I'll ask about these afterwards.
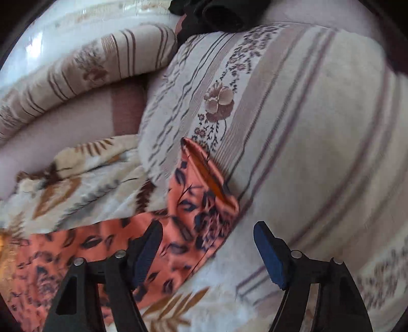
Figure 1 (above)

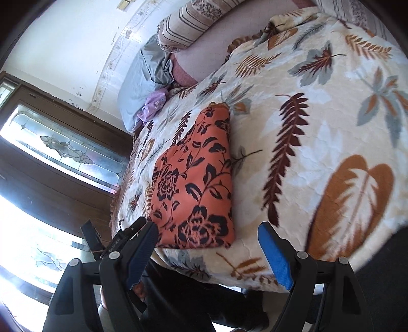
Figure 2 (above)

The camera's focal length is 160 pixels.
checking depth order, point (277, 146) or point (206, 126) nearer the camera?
point (277, 146)
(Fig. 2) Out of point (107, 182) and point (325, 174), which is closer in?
point (325, 174)
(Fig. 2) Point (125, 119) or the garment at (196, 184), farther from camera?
point (125, 119)
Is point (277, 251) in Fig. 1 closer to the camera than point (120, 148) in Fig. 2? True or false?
True
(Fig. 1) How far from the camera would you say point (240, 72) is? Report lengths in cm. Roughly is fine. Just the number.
15
